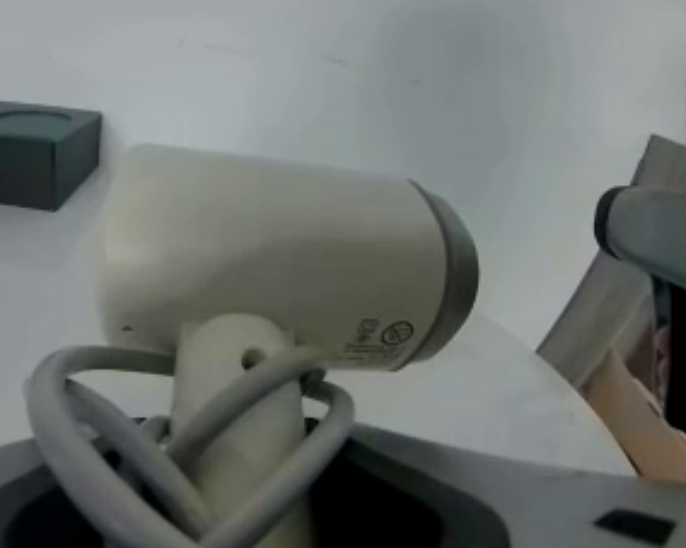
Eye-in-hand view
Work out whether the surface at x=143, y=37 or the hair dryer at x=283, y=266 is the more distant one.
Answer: The surface at x=143, y=37
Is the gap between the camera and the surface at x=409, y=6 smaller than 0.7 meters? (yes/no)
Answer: Yes
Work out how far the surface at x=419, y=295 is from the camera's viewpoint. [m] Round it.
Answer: 0.11 meters
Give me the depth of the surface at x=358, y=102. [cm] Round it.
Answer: 44 centimeters
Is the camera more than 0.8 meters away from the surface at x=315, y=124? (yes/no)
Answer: No
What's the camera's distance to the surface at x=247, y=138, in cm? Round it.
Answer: 41 centimeters
